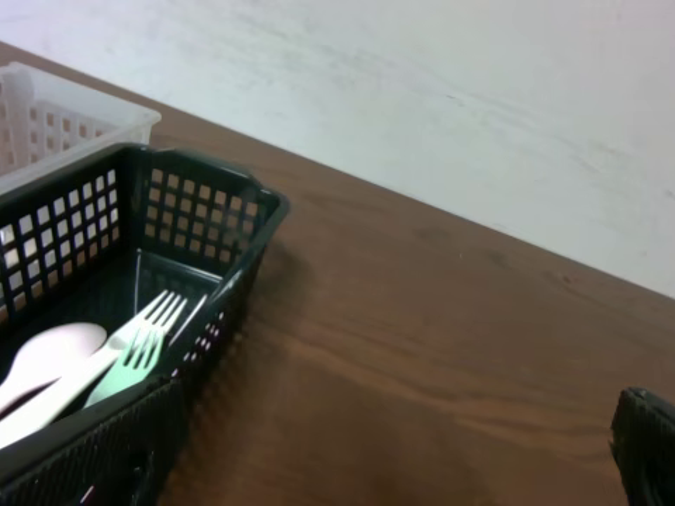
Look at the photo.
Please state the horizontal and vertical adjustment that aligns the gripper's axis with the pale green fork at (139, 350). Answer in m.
Left 0.153 meters / down 0.095 meters.
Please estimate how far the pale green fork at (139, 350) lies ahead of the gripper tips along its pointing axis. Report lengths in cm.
14.8 centimeters.
